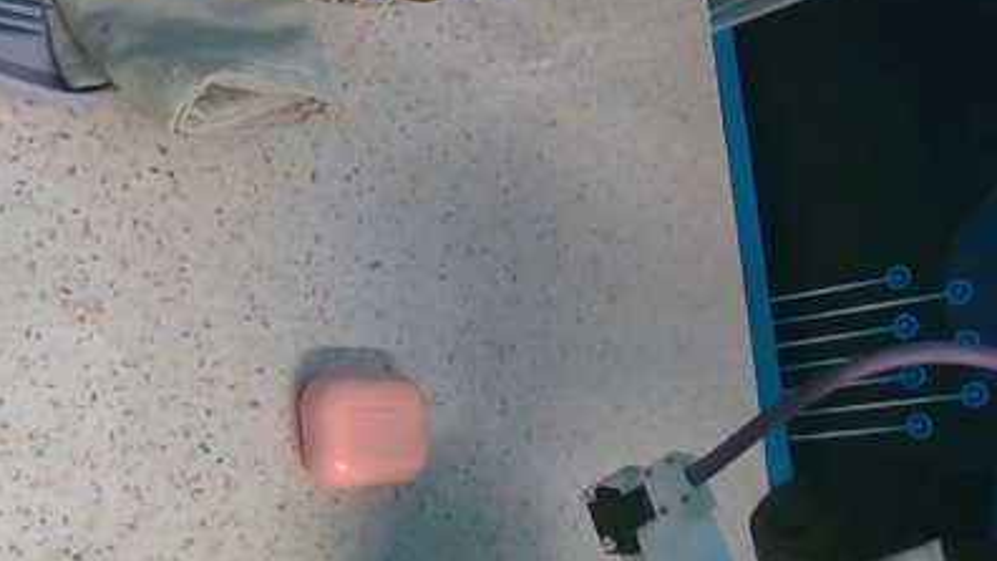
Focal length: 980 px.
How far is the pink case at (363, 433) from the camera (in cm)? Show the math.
Real span ≈ 4.2 cm
Opposite edges: (363, 376), (363, 486)
Span in pixels = 486 − 376 = 110 px
Depth = focal length × real span ÷ span in pixels = 980 × 4.2 ÷ 110 = 37.4 cm
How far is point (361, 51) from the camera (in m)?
0.43
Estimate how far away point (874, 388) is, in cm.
72.6
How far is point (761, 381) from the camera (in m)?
0.74
